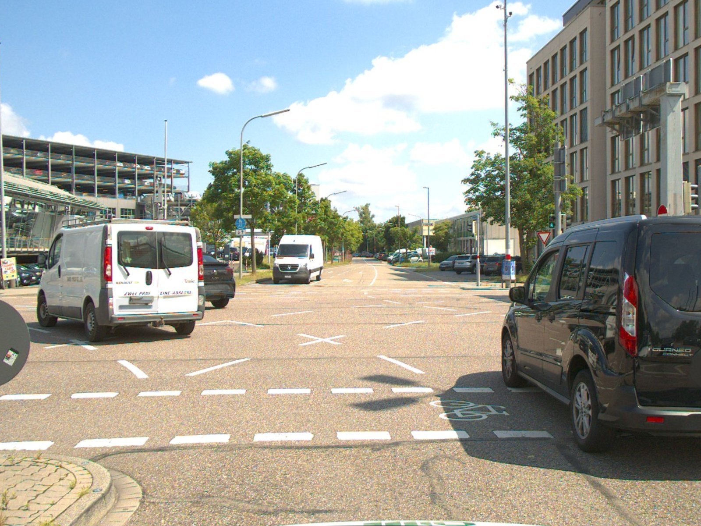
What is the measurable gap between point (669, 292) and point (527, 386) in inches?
131

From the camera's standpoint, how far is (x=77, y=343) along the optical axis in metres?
12.1

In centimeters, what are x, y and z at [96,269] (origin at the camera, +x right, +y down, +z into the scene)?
(-428, 10, 1213)

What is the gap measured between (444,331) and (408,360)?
369cm

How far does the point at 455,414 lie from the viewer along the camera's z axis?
687 centimetres

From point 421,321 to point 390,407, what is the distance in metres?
8.17

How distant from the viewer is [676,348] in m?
4.62

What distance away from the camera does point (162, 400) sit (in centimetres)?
755

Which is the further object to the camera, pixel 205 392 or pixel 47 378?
pixel 47 378

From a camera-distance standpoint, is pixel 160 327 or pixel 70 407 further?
pixel 160 327

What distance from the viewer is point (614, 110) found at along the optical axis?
74.8 feet

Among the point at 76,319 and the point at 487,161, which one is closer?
the point at 76,319

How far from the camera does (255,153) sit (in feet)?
144

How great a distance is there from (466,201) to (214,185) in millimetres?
16586

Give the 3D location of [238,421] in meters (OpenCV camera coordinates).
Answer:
(-1.04, 1.41, 6.68)

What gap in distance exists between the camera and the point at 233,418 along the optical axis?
680 centimetres

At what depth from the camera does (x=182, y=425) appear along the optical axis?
648cm

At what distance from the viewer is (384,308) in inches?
728

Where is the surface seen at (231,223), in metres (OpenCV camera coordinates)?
(-7.58, -2.38, 45.41)

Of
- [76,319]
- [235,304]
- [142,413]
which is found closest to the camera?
[142,413]

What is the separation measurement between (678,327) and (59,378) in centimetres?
727

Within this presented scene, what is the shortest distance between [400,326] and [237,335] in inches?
132

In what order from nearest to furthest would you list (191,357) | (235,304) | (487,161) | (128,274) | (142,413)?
(142,413) < (191,357) < (128,274) < (235,304) < (487,161)
